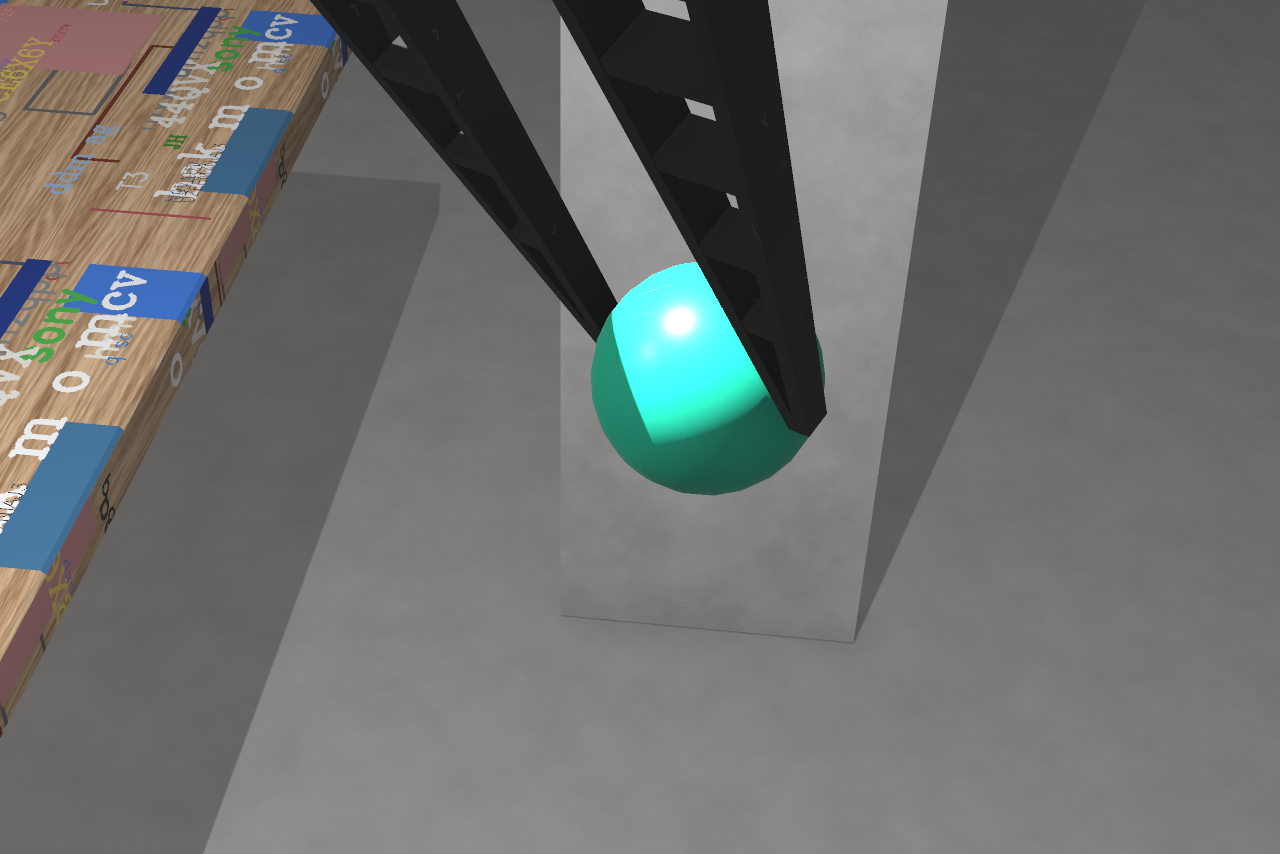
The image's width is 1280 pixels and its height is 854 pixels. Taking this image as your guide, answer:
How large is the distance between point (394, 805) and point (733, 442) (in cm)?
112.4

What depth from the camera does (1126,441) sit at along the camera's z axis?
172.9cm

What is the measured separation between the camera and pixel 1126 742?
142.2cm

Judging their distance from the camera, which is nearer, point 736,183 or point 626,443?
point 736,183

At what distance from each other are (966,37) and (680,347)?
88.36 inches

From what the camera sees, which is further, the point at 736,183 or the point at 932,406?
the point at 932,406

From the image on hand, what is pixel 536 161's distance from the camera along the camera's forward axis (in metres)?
0.28

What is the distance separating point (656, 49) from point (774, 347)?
0.06 metres

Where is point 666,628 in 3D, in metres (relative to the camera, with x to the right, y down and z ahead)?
(0.023, 0.173, 1.509)

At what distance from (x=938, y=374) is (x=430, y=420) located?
52.1cm

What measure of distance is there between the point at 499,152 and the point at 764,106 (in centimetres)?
6.7

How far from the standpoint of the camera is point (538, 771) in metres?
1.38

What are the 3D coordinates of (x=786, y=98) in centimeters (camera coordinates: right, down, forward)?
(9.9, -22.2, 118.6)

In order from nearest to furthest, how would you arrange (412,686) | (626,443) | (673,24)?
(673,24) → (626,443) → (412,686)

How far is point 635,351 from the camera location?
0.934ft

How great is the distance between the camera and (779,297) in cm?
24.9

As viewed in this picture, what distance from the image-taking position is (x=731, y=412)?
0.28 metres

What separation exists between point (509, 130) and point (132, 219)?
0.63 m

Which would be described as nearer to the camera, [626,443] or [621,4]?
[621,4]

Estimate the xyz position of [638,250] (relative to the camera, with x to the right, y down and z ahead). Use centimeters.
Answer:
(-0.1, -12.8, 127.4)

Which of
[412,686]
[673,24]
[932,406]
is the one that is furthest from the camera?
[932,406]

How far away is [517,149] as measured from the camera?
27.6 centimetres

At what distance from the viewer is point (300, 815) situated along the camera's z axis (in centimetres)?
134.1
